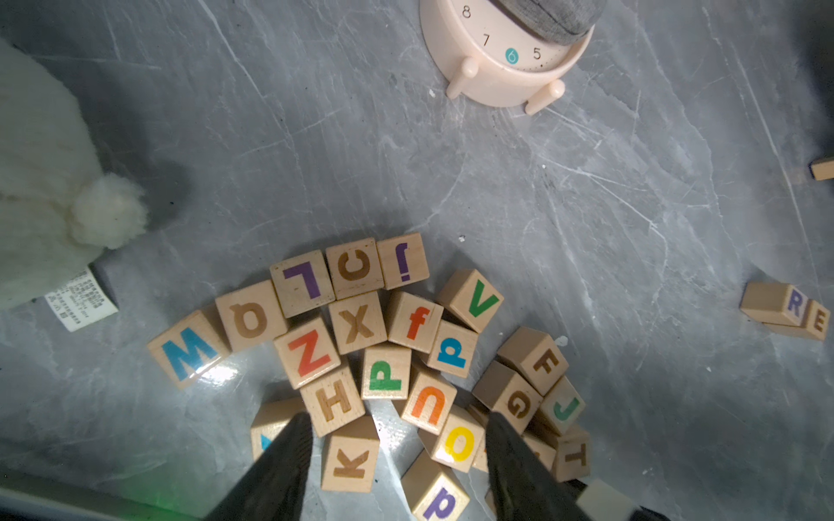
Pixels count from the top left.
- can u tell if the wooden block seen at 299,274 is left or right of gripper
= left
- How far does the arm still need to advance before the fingertips are even with the wooden block seen at 299,274, in metres? Leave out the unit.
= 0.080
